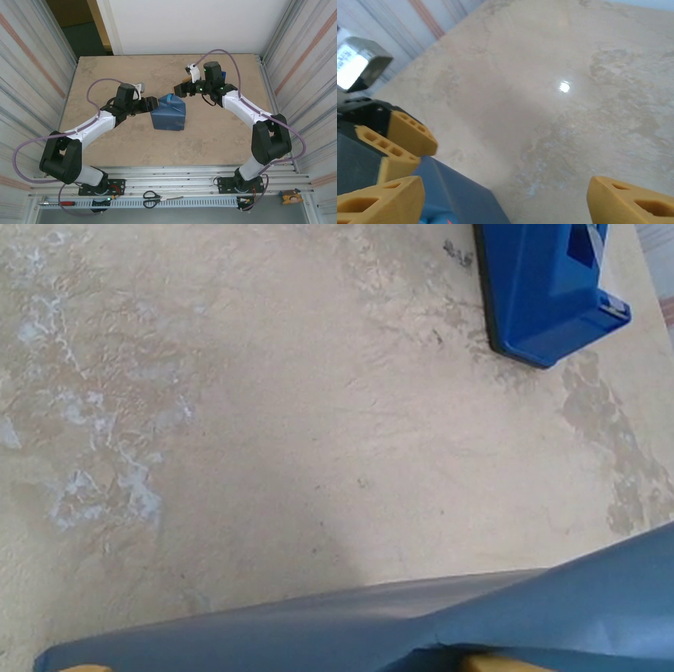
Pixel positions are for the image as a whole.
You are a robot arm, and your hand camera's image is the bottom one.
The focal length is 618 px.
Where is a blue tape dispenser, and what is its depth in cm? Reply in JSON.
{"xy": [548, 231], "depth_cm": 37.4}
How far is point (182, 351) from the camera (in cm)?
25.8
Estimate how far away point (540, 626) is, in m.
0.087
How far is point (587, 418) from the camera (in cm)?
45.3
